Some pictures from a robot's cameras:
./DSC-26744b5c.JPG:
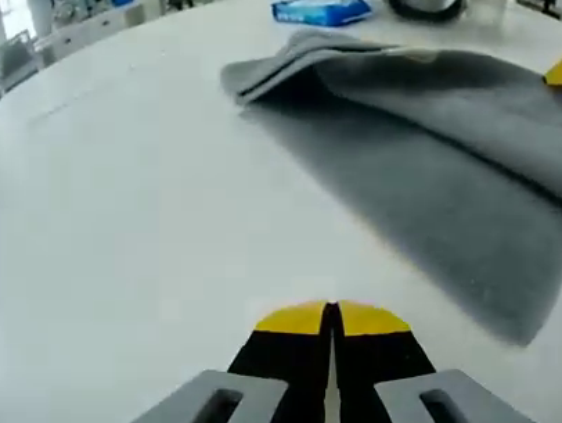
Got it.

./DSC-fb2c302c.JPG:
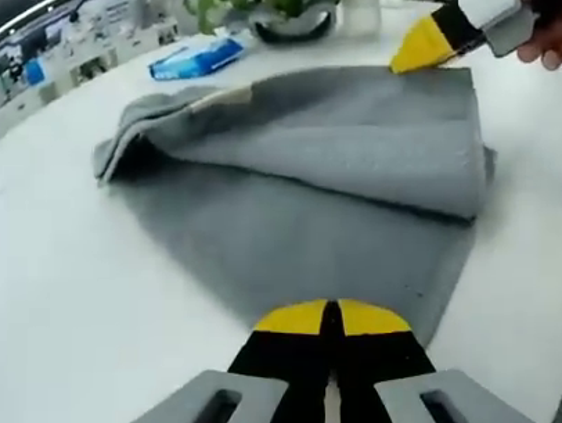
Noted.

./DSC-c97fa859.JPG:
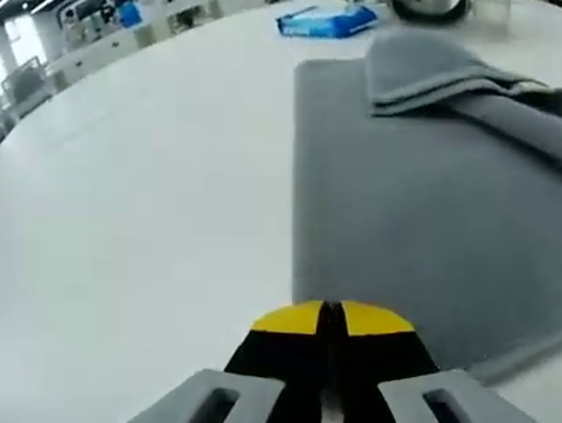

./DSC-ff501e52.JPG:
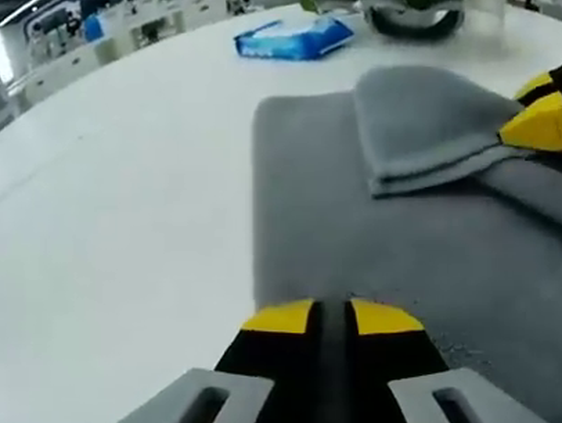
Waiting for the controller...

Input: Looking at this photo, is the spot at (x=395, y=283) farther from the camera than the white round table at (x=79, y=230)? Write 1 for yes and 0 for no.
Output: 0
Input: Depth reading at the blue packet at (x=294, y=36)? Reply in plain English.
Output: 35.3 centimeters or so.
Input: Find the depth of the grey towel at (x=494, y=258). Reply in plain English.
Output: It's roughly 11.5 centimeters from the lens.
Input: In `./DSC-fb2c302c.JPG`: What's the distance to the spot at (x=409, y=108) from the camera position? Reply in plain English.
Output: It's about 15.7 centimeters away.
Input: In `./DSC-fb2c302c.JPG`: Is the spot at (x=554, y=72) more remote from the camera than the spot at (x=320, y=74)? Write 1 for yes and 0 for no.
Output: 1
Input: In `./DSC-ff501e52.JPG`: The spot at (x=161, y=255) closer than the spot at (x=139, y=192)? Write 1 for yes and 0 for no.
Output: 1
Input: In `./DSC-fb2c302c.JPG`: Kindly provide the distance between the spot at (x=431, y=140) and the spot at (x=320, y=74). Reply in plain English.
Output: About 9.0 centimeters apart.
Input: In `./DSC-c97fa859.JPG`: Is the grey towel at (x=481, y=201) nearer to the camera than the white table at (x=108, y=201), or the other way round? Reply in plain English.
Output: Going with the grey towel.
